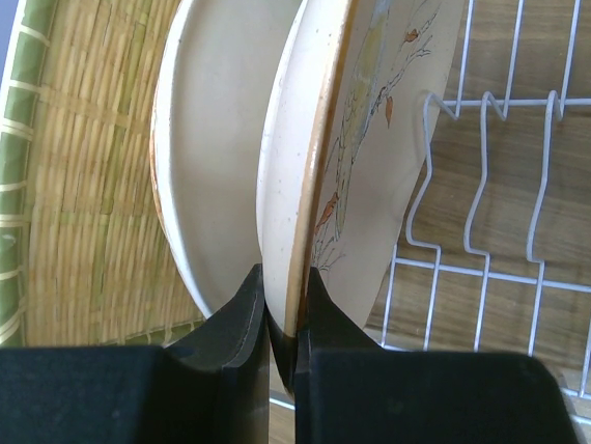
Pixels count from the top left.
[INFO] the point at (174, 58) depth (from camera): 4.9 in
[INFO] the point at (458, 90) distance to camera: 11.3 in
[INFO] relative depth the point at (552, 165) wrt the point at (319, 176): 6.9 in
